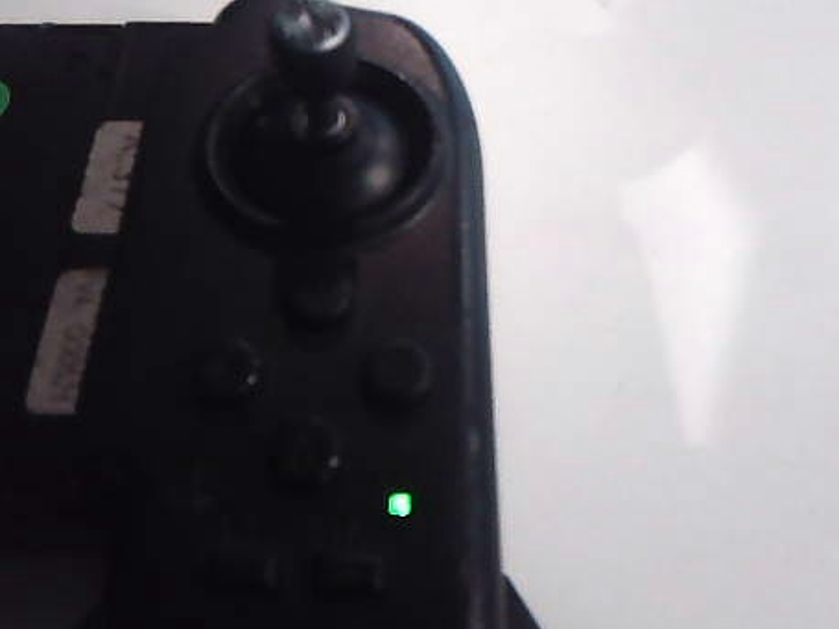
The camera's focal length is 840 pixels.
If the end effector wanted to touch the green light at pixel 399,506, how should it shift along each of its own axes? right by 10 millimetres, then up by 19 millimetres, then back by 5 millimetres
